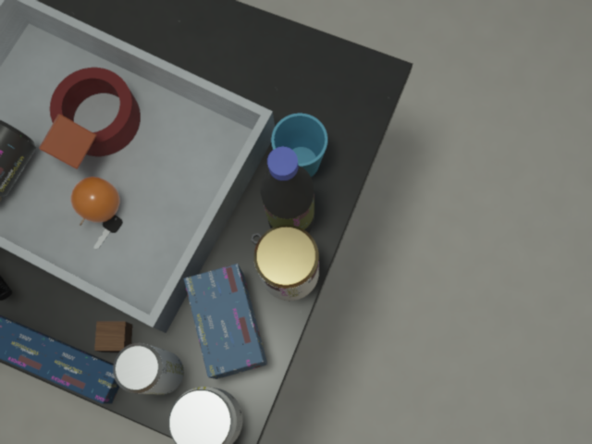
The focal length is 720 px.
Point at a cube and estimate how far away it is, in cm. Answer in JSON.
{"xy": [67, 141], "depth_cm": 86.1}
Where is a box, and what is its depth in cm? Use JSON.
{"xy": [225, 322], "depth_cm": 83.0}
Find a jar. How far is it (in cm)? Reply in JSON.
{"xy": [205, 417], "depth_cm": 78.4}
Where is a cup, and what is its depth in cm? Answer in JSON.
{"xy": [302, 140], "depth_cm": 93.5}
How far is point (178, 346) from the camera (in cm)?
89.9
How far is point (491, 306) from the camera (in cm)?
151.6
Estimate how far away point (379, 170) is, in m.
1.60
